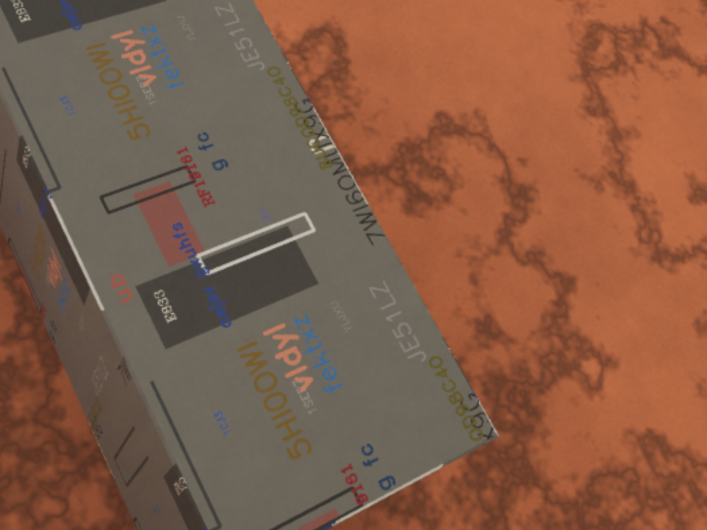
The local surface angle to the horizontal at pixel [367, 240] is 0 deg.
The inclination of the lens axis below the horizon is 61 deg.
